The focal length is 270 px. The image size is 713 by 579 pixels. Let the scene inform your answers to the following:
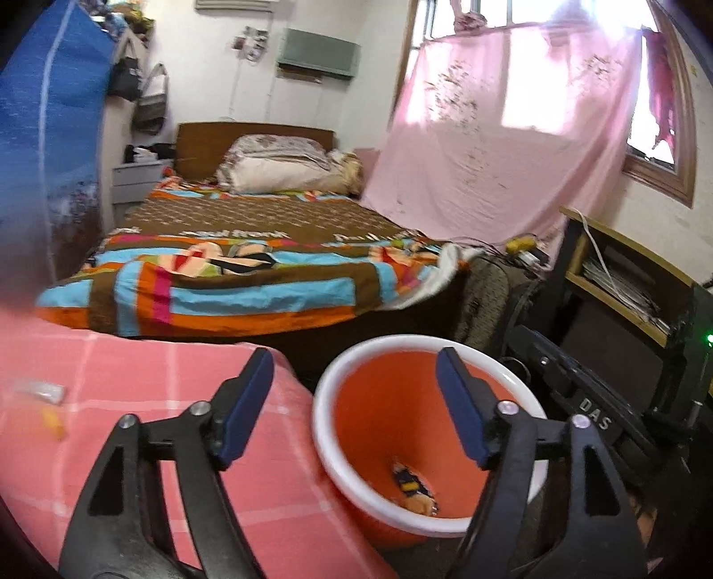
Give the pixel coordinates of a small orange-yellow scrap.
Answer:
(55,421)

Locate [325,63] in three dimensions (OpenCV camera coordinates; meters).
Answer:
(-0.233, -1.998, 1.889)

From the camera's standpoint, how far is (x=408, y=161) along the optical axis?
1.447 meters

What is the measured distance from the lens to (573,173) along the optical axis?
0.647 m

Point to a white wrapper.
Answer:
(40, 391)

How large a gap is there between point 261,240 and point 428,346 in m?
0.668

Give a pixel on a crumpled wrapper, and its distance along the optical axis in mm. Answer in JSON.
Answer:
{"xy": [412, 488], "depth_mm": 396}

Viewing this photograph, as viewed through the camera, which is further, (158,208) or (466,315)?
(158,208)

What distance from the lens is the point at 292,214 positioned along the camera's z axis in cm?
130.0

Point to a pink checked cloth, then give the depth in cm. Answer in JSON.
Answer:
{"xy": [156, 392], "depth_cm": 17.8}

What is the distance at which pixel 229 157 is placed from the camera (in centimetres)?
168.2

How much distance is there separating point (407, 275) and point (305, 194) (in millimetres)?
1333

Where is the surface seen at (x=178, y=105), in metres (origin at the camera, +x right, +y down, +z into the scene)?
(-1.491, -1.539, 1.627)

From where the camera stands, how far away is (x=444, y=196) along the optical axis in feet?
4.119

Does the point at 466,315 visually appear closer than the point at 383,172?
Yes

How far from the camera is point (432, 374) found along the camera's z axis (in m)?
0.372

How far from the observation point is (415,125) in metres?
1.376

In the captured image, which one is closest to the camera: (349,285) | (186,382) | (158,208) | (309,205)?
(186,382)

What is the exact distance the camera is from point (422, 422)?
403 millimetres

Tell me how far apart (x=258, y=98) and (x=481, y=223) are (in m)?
2.127

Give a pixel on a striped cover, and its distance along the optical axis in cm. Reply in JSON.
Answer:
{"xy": [250, 267], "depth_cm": 59.0}

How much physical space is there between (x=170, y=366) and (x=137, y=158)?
6.966ft
